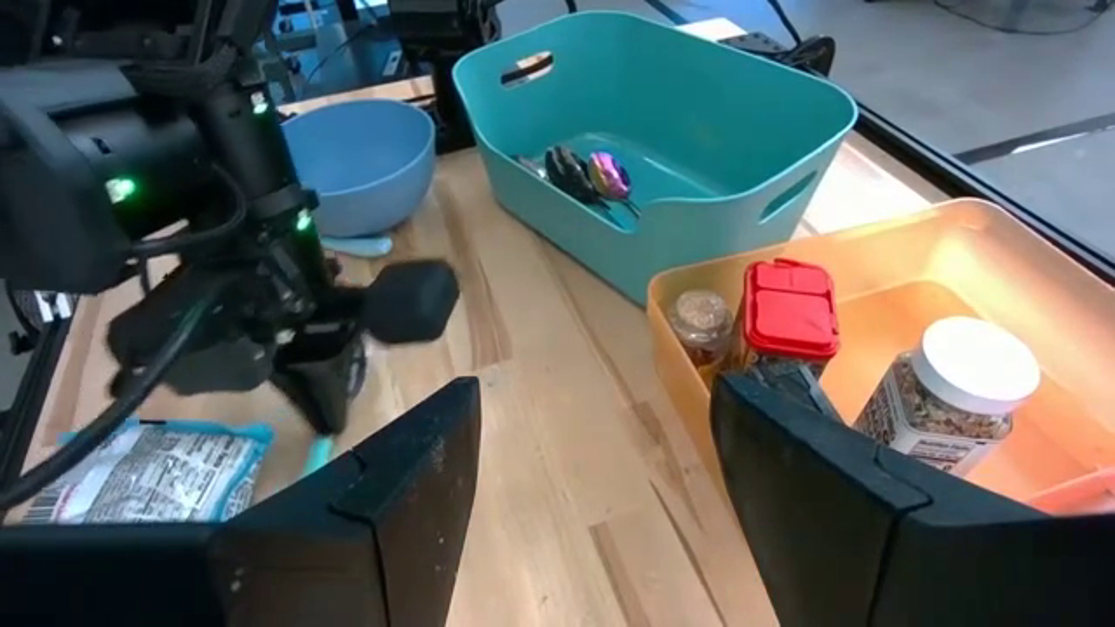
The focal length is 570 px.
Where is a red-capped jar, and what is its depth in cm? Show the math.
Position in the image: (788, 330)
Edges: (739, 310), (837, 329)
Size in the image = √((837 − 739)² + (329 − 310)²) = 100 px
Actual size ≈ 4.9 cm
Depth = focal length × actual size ÷ size in the image = 570 × 4.9 ÷ 100 = 27.9 cm
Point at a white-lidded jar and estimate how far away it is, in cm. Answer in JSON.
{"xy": [953, 385], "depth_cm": 23.7}
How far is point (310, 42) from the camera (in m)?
2.561
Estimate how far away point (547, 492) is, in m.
0.327
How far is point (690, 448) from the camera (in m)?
0.340
